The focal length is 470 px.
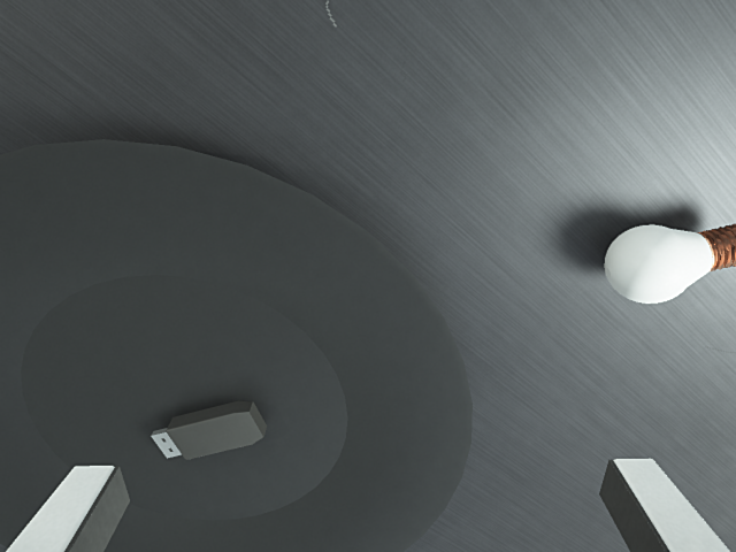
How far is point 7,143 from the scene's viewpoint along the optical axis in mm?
155

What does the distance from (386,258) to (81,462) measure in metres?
0.18

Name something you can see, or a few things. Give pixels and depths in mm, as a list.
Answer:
- plate [208, 322]: 182 mm
- bulb [666, 260]: 146 mm
- plug [212, 430]: 197 mm

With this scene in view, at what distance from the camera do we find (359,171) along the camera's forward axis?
0.16 metres

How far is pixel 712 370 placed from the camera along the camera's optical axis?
7.72 inches

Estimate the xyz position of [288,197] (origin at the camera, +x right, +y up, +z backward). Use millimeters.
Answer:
(-25, 24, -146)

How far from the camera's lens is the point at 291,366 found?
192 mm

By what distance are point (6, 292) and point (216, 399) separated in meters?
0.09

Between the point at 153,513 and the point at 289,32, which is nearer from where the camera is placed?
the point at 289,32

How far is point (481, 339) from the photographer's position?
0.19 m

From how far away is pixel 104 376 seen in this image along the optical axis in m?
0.20

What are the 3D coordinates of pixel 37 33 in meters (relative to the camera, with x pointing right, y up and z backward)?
(-0.099, 0.072, -0.140)

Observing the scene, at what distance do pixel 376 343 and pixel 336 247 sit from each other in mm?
43

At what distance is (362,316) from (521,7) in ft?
0.36

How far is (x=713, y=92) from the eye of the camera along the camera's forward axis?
0.15 m

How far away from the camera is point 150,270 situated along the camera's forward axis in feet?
0.56

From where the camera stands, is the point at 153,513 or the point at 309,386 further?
the point at 153,513
